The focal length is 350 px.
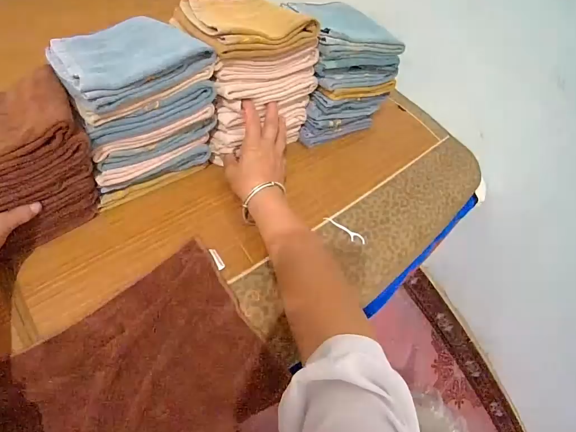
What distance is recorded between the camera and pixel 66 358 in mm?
292

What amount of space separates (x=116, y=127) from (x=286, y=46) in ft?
0.809

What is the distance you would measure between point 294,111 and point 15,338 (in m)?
0.503

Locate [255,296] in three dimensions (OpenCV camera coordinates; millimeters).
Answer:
(-38, 98, 414)

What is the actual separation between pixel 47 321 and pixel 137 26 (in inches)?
15.96

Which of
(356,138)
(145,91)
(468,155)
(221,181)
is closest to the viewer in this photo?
(145,91)

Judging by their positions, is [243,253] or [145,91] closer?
[145,91]

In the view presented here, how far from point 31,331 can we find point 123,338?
112 millimetres

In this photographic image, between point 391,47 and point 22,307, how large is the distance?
25.56 inches

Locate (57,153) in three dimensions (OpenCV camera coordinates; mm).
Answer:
(-235, -69, 296)

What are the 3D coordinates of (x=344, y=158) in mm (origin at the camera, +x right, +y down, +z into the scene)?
(100, -98, 590)

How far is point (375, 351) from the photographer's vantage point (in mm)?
292

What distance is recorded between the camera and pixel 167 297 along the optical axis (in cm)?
37.5

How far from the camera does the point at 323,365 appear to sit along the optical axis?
0.895ft

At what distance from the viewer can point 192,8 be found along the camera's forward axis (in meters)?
0.408

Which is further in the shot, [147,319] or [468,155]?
[468,155]

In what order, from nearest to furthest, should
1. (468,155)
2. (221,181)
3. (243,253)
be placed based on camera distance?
(243,253) → (221,181) → (468,155)

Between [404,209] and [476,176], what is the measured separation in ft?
0.871

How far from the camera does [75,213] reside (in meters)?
0.370

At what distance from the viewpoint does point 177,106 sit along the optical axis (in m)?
0.386

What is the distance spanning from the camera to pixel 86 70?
0.315 metres

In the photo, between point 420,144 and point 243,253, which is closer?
point 243,253

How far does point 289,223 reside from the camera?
377 millimetres
